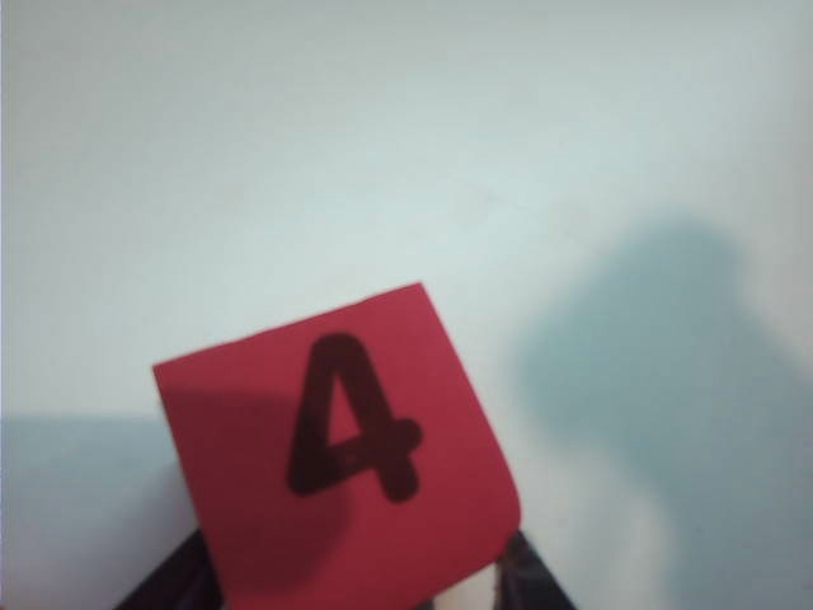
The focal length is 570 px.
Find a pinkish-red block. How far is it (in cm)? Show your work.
Position in the image: (342, 444)
Opposite edges: (197, 513), (487, 422)
Size in pixels = sqrt((487 - 197)^2 + (513 - 422)^2) = 304 px
True size: about 4.9 cm
Depth = focal length * true size / size in pixels = 570 * 4.9 / 304 = 9.2 cm
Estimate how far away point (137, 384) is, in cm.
14.2
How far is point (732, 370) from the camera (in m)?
0.181
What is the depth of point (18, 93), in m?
0.168
